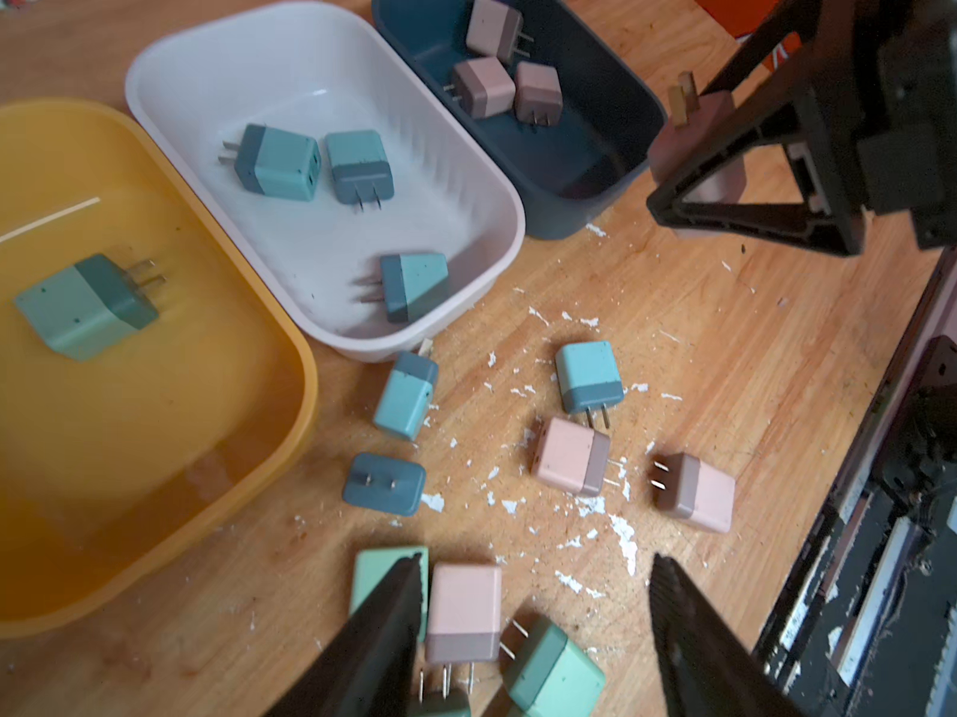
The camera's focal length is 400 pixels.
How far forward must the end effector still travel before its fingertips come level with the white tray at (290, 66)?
0.310 m

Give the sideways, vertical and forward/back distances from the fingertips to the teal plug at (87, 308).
left: 0.251 m, up: 0.004 m, forward: 0.150 m

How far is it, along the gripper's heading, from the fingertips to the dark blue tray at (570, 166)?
0.354 m

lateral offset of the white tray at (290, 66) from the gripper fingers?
left: 0.187 m

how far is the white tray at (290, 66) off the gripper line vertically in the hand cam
up: 0.130 m

